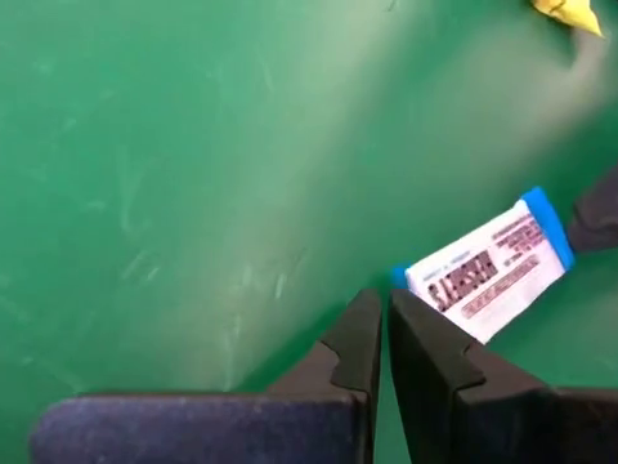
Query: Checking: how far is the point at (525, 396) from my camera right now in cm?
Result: 3.9 cm.
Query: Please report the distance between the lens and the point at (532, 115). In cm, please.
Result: 18.2 cm.
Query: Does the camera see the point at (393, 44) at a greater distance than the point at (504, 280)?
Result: Yes.
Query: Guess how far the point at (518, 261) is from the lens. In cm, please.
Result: 13.5 cm.
